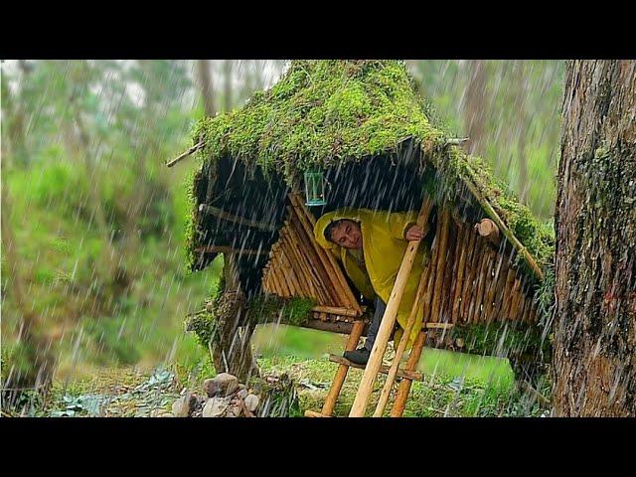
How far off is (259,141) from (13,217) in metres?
6.98

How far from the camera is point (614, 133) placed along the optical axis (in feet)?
8.40

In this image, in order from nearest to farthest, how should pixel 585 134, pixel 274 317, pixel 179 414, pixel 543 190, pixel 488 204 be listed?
pixel 585 134, pixel 488 204, pixel 179 414, pixel 274 317, pixel 543 190

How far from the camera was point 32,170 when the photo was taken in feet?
33.8

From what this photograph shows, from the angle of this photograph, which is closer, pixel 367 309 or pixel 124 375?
pixel 367 309

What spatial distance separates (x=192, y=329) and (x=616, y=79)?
4.33 m

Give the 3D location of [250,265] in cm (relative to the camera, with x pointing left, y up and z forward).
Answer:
(65, -27, 593)

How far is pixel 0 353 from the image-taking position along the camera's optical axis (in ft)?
24.6

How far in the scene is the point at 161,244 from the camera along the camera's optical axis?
1127cm

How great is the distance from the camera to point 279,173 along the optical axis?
16.6 ft

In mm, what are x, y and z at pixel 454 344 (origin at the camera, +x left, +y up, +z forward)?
(-1032, -799, 4594)

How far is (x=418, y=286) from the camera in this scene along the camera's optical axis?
469 centimetres

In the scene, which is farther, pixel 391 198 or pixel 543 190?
pixel 543 190

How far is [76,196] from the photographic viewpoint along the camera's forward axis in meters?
10.5

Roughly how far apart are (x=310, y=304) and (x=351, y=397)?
4.28 feet

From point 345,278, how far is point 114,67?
804 centimetres

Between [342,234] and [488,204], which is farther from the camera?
[342,234]

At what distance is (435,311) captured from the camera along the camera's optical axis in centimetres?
462

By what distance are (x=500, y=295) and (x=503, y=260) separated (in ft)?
0.92

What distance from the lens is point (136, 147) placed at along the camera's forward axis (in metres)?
11.1

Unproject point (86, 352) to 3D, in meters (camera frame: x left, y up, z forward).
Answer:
(3.79, -1.87, 9.98)

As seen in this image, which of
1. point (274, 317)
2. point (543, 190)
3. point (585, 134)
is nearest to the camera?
point (585, 134)

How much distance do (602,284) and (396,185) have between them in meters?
2.82
